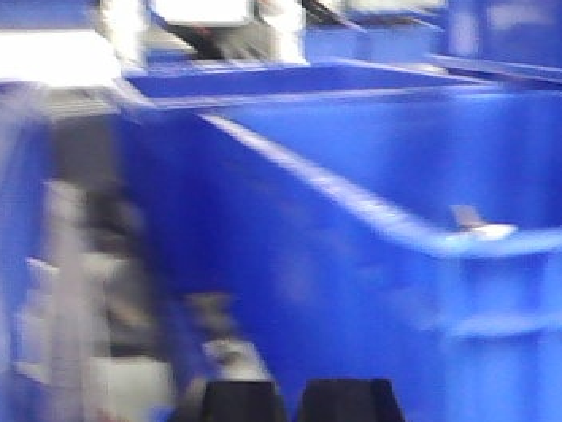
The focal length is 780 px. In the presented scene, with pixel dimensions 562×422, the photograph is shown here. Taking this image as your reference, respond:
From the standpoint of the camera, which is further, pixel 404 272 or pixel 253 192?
pixel 253 192

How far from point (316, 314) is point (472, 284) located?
146mm

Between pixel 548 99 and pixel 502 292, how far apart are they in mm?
502

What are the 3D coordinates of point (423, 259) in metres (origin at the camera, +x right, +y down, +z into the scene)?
(0.047, 0.016, 0.259)

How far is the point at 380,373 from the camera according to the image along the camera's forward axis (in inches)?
12.41

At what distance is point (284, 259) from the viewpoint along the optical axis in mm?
428

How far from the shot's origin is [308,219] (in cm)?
37.0

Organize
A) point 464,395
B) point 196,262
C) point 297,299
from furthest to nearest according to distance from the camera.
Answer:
point 196,262 > point 297,299 > point 464,395

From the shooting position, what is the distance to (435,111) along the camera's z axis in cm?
70.3

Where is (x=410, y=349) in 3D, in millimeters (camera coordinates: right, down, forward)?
(46, 49, 278)

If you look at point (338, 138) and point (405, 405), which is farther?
point (338, 138)

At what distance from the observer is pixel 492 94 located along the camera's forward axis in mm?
718

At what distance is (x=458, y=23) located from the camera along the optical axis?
0.971m

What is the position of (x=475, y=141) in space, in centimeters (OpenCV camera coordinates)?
(17.7, -6.3, 71.8)

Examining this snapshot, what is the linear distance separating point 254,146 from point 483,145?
0.332m

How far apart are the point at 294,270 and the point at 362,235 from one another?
0.376ft

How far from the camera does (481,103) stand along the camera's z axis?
0.713 m

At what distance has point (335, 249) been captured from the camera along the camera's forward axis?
1.102 ft

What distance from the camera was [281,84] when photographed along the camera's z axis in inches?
42.50

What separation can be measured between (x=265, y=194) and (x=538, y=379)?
21.5 centimetres

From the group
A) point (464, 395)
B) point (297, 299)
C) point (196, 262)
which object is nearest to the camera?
point (464, 395)
